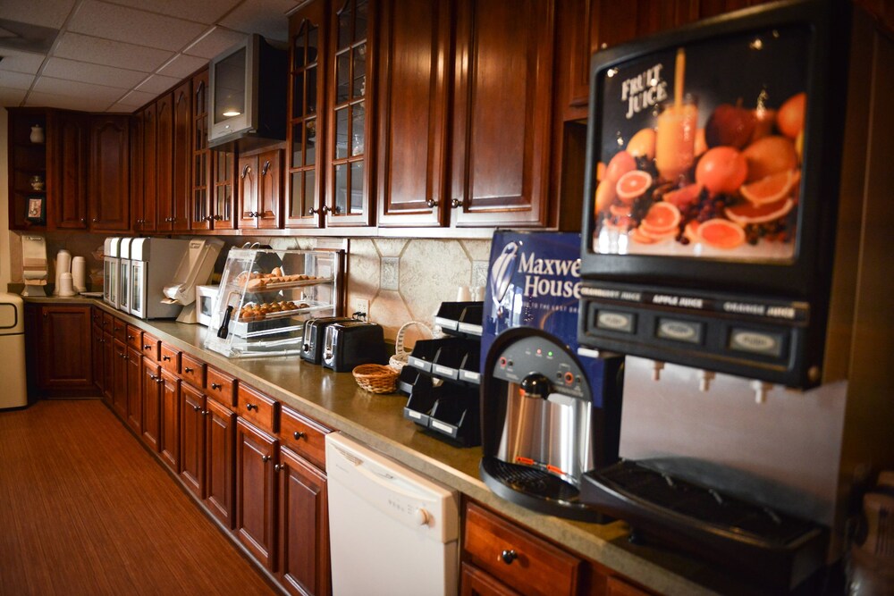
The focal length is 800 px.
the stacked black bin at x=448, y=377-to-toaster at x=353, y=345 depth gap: 3.1 feet.
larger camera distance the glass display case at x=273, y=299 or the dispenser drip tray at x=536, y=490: The glass display case.
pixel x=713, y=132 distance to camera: 4.7 feet.
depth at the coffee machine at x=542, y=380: 6.1 feet.
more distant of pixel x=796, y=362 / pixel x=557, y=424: Pixel x=557, y=424.
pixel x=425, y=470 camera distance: 7.1 feet.
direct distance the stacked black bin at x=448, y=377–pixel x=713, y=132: 3.6 feet.
